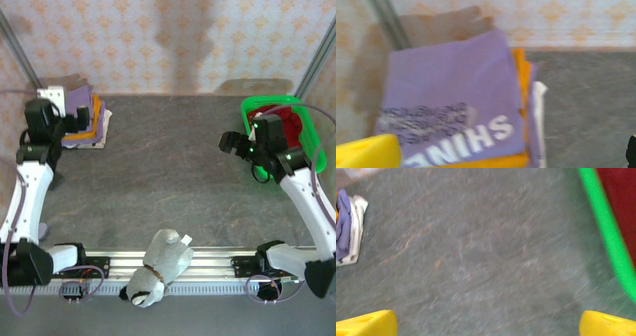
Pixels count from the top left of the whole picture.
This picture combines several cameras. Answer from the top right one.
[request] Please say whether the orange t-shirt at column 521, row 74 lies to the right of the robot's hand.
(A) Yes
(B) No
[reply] A
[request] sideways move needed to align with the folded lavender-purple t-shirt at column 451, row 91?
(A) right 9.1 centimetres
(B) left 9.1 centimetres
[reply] B
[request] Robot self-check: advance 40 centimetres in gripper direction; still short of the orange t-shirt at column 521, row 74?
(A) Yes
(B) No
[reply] B
